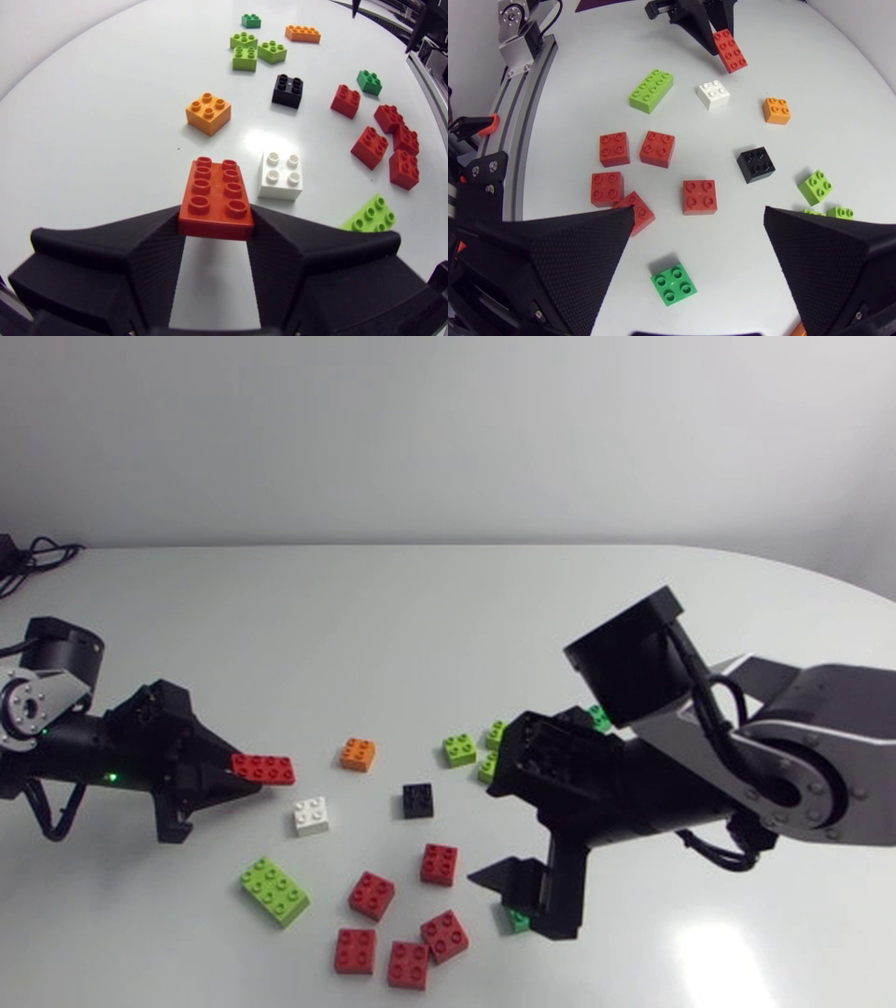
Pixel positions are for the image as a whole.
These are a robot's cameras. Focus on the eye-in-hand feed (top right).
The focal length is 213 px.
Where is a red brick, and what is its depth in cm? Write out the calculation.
Pixel: (698, 197)
Edge pixels: (699, 180), (699, 214)
Size in pixels = 214 − 180 = 34 px
Physical size ≈ 3.3 cm
Distance from the camera = focal length × physical size ÷ size in pixels = 213 × 3.3 ÷ 34 = 20.7 cm
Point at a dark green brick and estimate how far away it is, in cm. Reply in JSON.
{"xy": [675, 282], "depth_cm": 16.1}
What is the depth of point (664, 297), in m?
0.15
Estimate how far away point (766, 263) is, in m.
0.19
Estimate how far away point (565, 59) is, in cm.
30.5
